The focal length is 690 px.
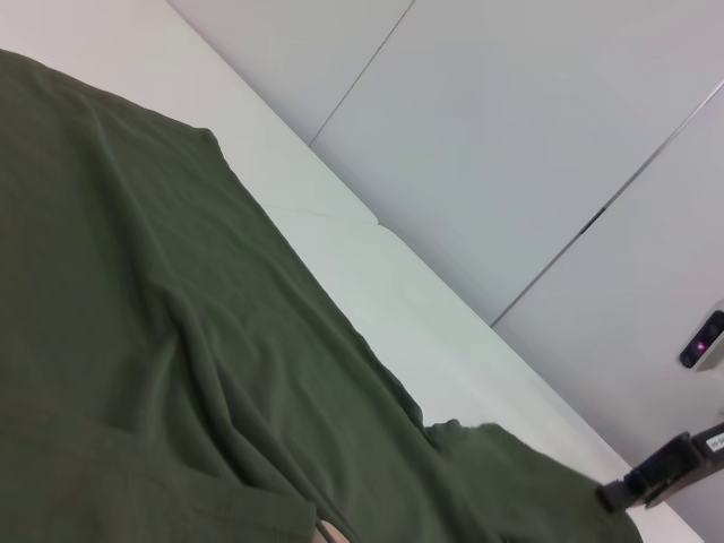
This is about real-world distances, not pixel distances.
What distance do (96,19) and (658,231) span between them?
702mm

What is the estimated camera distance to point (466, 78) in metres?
0.921

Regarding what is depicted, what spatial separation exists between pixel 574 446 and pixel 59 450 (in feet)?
1.926

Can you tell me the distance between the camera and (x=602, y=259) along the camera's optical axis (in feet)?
2.803

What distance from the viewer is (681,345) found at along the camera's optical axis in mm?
819

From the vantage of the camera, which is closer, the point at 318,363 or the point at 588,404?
the point at 318,363

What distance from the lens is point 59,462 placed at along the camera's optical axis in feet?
0.912

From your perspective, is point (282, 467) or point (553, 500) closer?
point (282, 467)

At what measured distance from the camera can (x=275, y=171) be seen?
0.808m

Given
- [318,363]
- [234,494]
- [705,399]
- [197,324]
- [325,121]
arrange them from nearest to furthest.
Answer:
1. [234,494]
2. [197,324]
3. [318,363]
4. [705,399]
5. [325,121]

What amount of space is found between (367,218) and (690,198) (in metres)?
0.390

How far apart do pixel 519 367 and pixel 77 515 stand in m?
0.649

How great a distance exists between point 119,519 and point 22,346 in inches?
3.84

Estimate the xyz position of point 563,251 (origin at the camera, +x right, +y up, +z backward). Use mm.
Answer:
(265, 31, -875)

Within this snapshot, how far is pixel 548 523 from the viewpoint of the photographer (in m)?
0.537

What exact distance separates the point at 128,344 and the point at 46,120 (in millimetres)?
232

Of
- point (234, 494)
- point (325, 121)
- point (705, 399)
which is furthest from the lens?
point (325, 121)

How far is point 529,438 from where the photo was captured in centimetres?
67.1

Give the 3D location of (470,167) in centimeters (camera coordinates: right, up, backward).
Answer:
(15.6, 14.5, -92.5)

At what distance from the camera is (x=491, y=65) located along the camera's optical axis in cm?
90.5

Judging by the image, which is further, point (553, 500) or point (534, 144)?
point (534, 144)

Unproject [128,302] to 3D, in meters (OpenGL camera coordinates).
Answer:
(-0.131, -0.015, -0.402)

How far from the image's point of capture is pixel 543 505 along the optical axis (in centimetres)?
56.2
